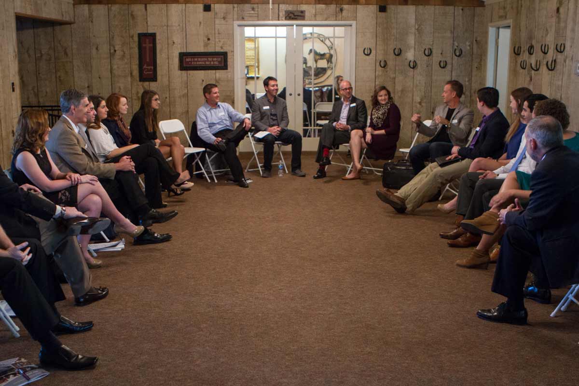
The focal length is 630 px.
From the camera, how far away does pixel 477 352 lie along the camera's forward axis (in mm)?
3201

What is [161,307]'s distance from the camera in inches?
152

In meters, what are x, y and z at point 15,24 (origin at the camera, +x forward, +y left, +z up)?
(7.68, 3.35, 2.06)

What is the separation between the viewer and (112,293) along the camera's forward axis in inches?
161

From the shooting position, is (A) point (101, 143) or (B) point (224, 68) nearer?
(A) point (101, 143)

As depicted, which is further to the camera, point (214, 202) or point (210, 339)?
point (214, 202)

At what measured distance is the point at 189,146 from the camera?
31.1 feet

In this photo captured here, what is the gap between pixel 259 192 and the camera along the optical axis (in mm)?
7492

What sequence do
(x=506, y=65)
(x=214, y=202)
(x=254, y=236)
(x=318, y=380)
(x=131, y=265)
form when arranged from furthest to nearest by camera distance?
(x=506, y=65), (x=214, y=202), (x=254, y=236), (x=131, y=265), (x=318, y=380)

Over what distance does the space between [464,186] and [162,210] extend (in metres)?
3.04

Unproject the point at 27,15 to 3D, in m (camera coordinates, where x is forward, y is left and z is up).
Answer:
(8.19, 3.42, 2.31)

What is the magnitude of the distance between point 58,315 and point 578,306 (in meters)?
2.99

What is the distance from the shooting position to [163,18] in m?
10.0

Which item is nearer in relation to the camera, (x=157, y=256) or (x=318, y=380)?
(x=318, y=380)

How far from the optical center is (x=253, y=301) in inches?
155

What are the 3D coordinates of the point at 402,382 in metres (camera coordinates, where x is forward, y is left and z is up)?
(2.89, -0.52, -0.87)

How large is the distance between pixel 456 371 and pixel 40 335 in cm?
196

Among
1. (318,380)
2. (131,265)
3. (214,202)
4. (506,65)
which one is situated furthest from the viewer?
(506,65)

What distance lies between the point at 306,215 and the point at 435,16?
5321 mm

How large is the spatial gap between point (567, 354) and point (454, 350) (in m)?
0.56

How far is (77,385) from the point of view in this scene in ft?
9.39

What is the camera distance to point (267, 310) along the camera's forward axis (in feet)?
12.4

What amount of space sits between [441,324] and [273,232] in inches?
93.3
